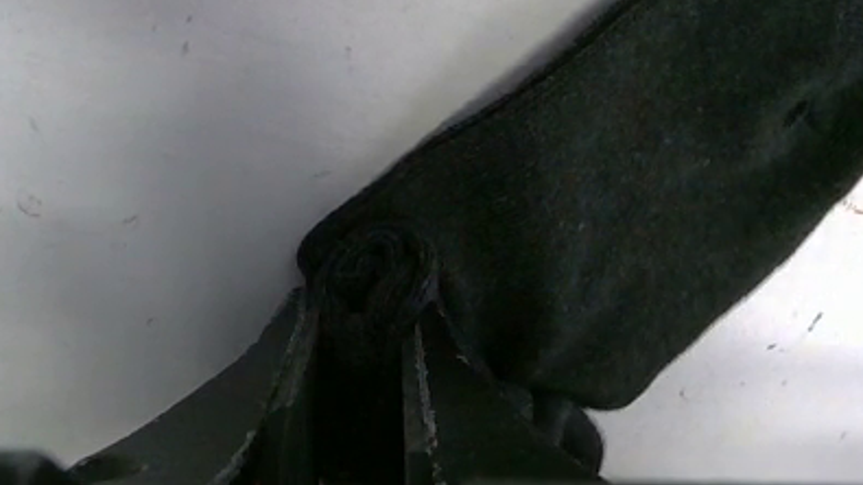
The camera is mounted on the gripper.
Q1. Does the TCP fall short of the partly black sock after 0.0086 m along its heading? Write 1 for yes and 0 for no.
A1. 1

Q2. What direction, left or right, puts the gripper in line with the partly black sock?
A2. From what I can see, right.

